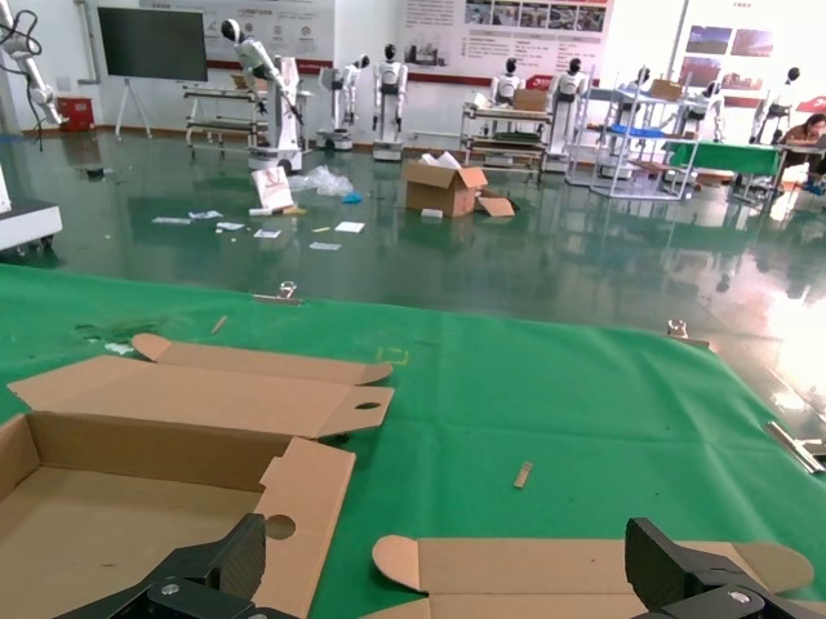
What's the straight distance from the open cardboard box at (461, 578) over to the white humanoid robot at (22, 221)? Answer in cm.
319.0
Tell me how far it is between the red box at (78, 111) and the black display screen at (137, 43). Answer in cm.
108.8
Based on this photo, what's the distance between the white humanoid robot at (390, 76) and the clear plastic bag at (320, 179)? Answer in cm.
180.2
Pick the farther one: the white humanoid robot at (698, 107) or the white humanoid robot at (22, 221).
white humanoid robot at (698, 107)
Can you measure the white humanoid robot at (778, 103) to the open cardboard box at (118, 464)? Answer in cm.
634.1
